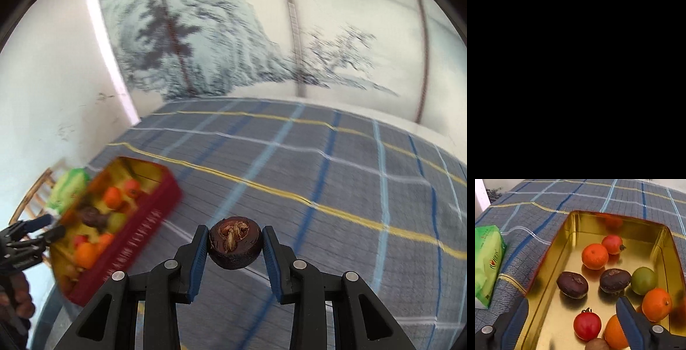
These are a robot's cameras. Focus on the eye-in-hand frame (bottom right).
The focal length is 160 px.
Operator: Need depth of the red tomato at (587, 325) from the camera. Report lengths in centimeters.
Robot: Around 15.4 cm.
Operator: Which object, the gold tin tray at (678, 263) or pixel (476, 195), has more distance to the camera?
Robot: Pixel (476, 195).
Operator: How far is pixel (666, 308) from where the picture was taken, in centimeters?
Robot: Around 15.6 cm.
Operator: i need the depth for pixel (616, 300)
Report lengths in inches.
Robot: Around 8.0 in.
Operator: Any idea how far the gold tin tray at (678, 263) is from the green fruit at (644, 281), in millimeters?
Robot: Around 57 mm.
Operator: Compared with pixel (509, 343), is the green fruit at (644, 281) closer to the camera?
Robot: No.
